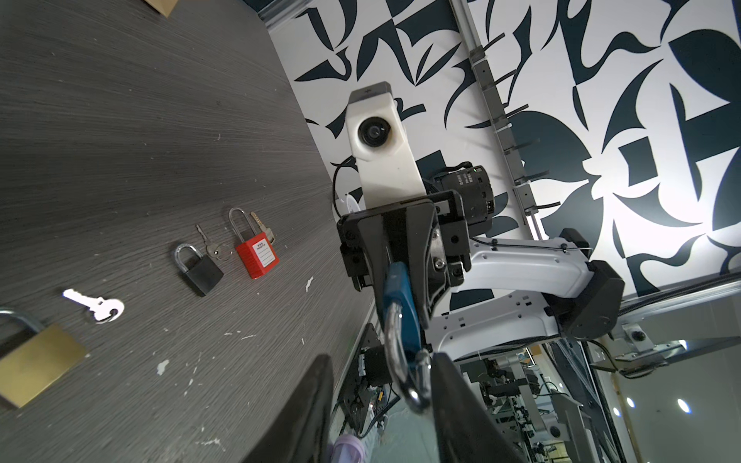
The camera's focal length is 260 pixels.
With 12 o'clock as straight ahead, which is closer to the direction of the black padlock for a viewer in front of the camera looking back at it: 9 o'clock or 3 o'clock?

3 o'clock

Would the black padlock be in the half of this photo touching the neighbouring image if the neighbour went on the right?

no

